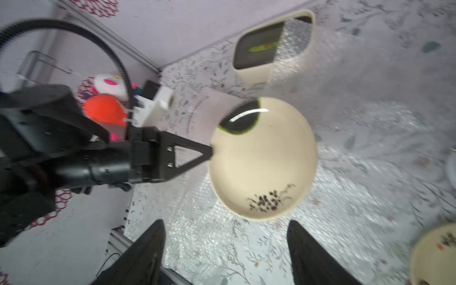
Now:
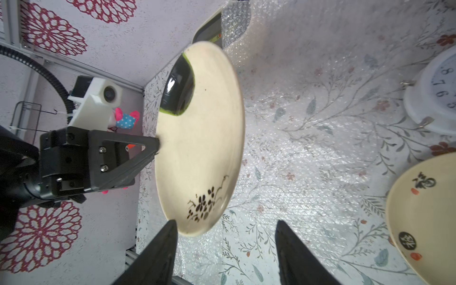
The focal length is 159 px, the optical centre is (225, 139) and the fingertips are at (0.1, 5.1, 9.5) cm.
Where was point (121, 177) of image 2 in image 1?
[179, 174]
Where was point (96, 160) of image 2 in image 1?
[164, 157]
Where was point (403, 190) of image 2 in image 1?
[430, 244]
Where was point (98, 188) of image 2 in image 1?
[165, 180]
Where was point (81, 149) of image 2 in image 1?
[155, 145]
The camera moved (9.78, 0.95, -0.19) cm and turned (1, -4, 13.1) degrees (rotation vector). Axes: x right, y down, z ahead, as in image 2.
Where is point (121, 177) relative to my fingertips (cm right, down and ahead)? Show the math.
Match in image 1: (179, 174)
Lens distortion: small
With the camera's turn undone = (179, 174) rotated by (-1, 4, -13.1) degrees = (200, 185)
Shift in x = 200 - 121 = 79 px
Pixels from centre = 200 - 225 = -25 px
Depth = (focal length · move right - pixels from centre · move ahead) / shift = (159 · 9.78 - (-25) · (-0.19)) / 79 = (1555.02 - 4.75) / 79 = 1550.27 / 79 = 19.6 cm
Right of the camera ≈ -12.8 cm
Down from the camera ≈ 4.4 cm
From the fingertips = (right, down, depth) - fingertips = (-12.8, 4.4, 19.6) - (0.1, 5.1, 9.5) = (-12.9, -0.7, 10.1) cm
If I closed now, would that point be between the fingertips? no
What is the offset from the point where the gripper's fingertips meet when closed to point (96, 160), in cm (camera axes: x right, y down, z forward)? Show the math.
Match in image 1: (164, 157)
Lens distortion: small
With the camera's turn undone = (164, 157) rotated by (-1, 4, -13.1) degrees = (182, 171)
Shift in x = 182 - 96 = 86 px
Pixels from centre = 182 - 225 = -43 px
Depth = (focal length · move right - pixels from centre · move ahead) / shift = (159 · 9.78 - (-43) · (-0.19)) / 86 = (1555.02 - 8.17) / 86 = 1546.85 / 86 = 18.0 cm
Right of the camera ≈ -14.7 cm
Down from the camera ≈ 2.2 cm
From the fingertips = (right, down, depth) - fingertips = (-14.7, 2.2, 18.0) - (0.1, 5.1, 9.5) = (-14.8, -2.9, 8.5) cm
If I closed now, would that point be between the fingertips? no
